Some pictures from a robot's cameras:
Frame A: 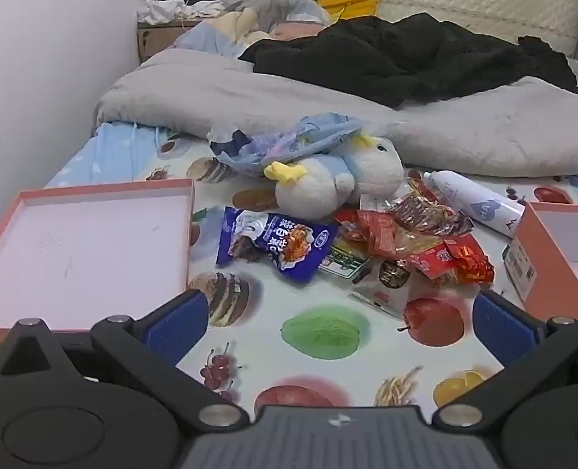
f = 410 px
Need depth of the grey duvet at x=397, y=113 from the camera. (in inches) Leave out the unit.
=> 32.0
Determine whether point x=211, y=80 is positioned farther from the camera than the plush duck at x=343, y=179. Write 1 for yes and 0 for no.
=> 1
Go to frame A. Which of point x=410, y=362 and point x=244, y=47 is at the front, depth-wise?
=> point x=410, y=362
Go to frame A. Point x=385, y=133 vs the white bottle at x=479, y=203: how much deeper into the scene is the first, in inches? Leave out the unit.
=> 3.9
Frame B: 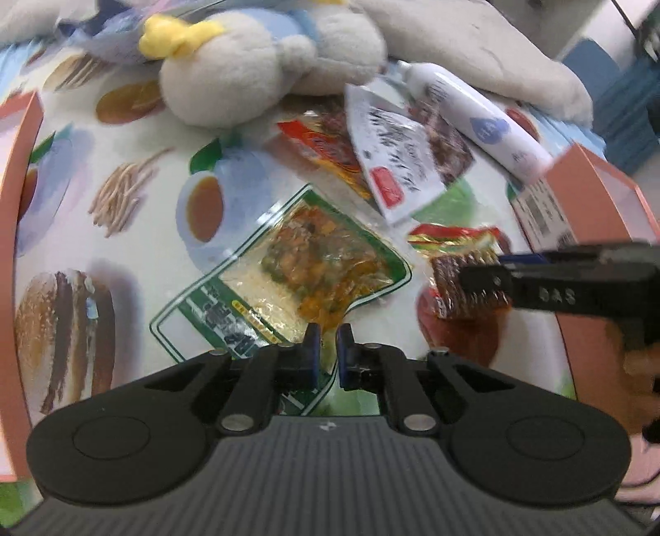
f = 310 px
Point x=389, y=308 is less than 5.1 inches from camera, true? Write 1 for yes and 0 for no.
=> 0
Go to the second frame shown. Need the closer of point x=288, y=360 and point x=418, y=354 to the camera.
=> point x=288, y=360
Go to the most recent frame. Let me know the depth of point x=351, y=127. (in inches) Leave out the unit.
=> 9.3
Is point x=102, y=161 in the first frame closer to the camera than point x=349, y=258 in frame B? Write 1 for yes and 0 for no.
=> 0
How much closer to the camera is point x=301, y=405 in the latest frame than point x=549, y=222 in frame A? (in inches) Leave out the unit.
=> 14.8
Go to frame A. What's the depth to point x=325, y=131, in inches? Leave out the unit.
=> 25.1
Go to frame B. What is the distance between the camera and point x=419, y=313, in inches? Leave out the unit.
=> 8.3
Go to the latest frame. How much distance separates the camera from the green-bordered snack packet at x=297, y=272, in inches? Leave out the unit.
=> 7.4
